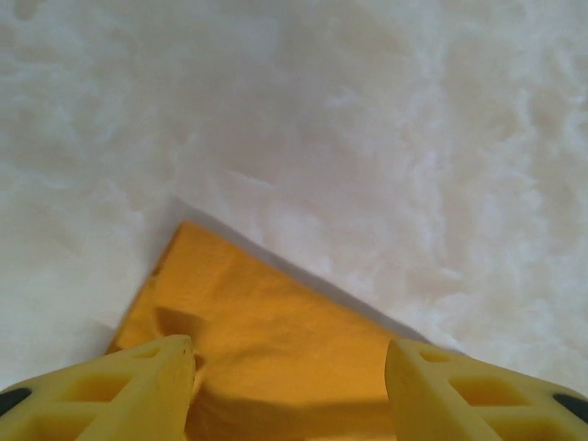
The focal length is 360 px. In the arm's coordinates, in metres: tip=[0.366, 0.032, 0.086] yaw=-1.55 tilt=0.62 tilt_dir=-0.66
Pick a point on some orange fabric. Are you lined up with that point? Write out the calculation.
Orange fabric: pixel (292, 360)
Going straight down, the gripper lands at: (225, 304)
Offset right in the image ≈ 0.031 m
Offset up in the image ≈ -0.029 m
Image right, in the arm's axes = (cos(yaw), sin(yaw)) = (cos(-1.55), sin(-1.55)) = (0.021, -1.000)
Image up, in the arm's axes = (-sin(yaw), cos(yaw)) = (1.000, 0.021)
Move = offset right × image right + offset up × image up = 0.031 × (0.021, -1.000) + (-0.029) × (1.000, 0.021) = (-0.028, -0.032) m
Goal = tip + move = (0.366, 0.032) + (-0.028, -0.032) = (0.338, 0.000) m
Distance to move = √((-0.028)² + (-0.032)²) = 0.043 m
Lined up (within 0.02 m)? 0.043 ≥ 0.02, so no
